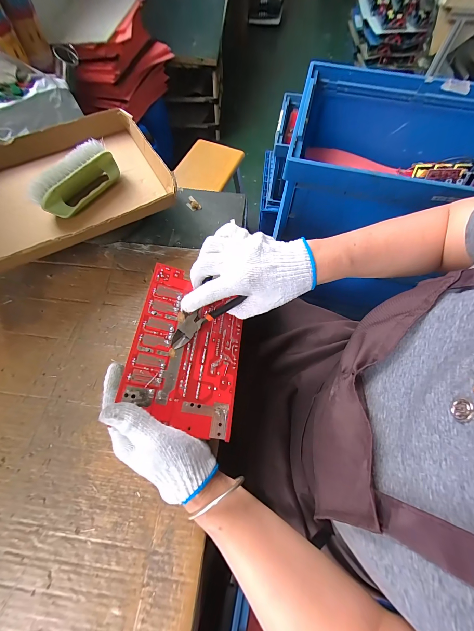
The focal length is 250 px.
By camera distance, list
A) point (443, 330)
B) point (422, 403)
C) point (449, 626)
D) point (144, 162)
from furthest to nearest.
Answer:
point (144, 162) > point (443, 330) > point (422, 403) > point (449, 626)

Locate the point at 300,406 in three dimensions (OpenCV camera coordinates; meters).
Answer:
(0.107, 0.154, 0.425)

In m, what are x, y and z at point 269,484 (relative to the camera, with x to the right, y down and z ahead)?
(0.048, 0.252, 0.376)

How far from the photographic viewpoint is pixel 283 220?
0.589 m

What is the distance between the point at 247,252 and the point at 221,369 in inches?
5.67

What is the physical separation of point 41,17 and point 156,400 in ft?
5.514

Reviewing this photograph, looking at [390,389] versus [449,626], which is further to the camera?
[390,389]

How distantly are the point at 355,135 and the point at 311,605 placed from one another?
923mm

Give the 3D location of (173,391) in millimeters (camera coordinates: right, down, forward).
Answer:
(-71, 85, 282)

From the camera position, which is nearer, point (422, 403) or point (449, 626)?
point (449, 626)

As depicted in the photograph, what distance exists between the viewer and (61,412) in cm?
32.1

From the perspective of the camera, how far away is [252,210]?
5.012 feet

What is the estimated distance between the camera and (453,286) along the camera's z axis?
0.204 m

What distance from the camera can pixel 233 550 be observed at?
230mm

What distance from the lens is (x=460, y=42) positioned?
4.391 feet

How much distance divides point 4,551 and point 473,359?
0.462 m

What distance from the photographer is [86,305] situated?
1.264 feet

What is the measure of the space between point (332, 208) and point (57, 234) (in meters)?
0.504

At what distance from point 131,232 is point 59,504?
0.397m

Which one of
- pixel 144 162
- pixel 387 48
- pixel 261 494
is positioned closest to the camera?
pixel 261 494

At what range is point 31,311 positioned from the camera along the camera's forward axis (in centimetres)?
38.0

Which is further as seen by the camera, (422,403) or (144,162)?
(144,162)

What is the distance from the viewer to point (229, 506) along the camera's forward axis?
9.69 inches
